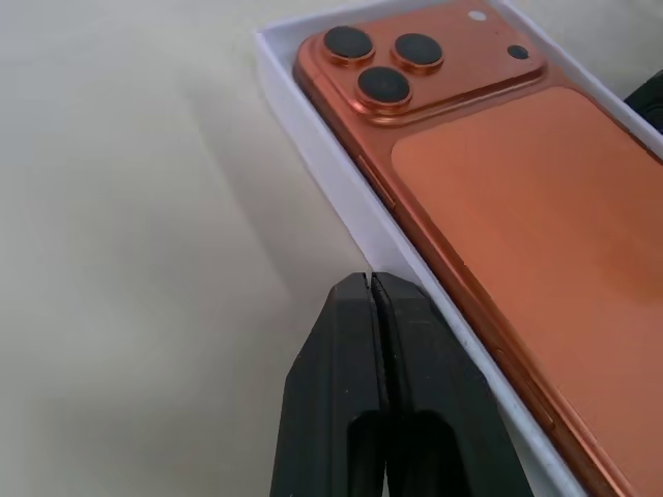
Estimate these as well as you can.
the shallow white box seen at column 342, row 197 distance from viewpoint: 10.3 centimetres
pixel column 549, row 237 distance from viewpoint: 8.8 centimetres
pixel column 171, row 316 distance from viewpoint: 9.1 centimetres
